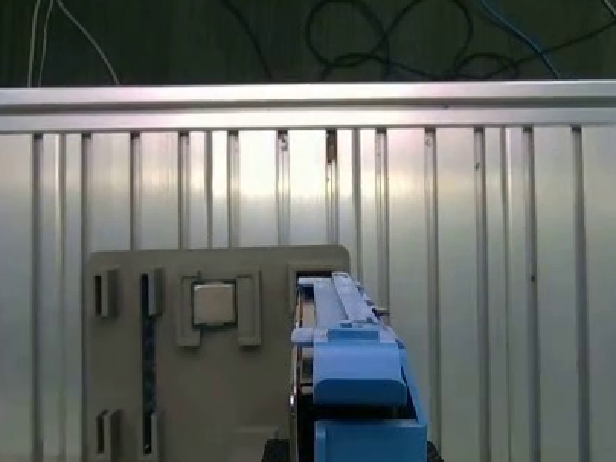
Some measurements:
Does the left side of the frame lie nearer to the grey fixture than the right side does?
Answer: yes
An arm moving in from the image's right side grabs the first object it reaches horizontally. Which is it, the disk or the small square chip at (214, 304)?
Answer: the disk
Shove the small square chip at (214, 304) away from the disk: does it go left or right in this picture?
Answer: left
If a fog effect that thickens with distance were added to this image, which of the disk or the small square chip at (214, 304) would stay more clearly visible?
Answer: the disk
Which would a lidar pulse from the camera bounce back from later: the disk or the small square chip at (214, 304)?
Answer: the small square chip
